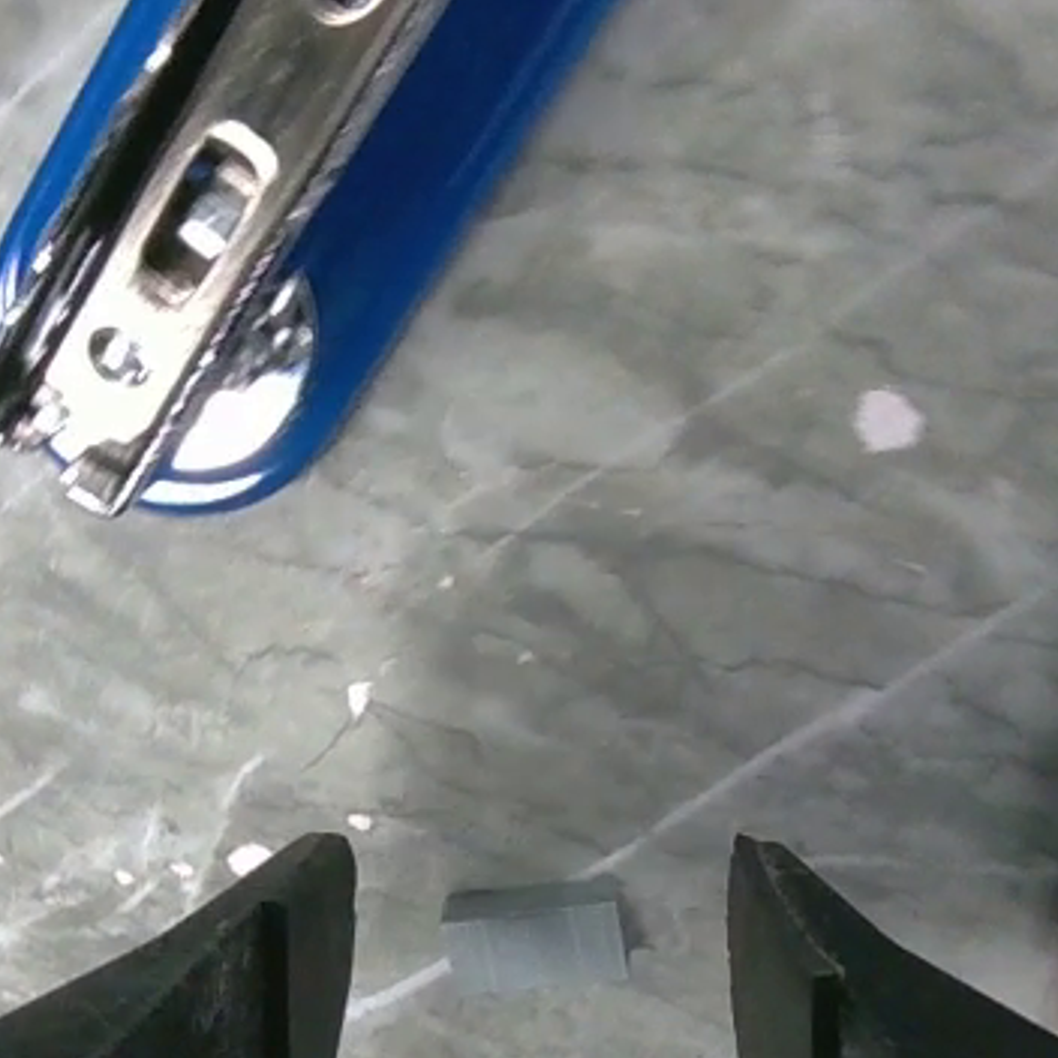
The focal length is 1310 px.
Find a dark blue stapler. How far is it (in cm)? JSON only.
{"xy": [296, 124], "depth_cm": 10.1}
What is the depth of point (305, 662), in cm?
15.5
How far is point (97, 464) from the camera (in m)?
0.112
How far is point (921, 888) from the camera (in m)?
0.167
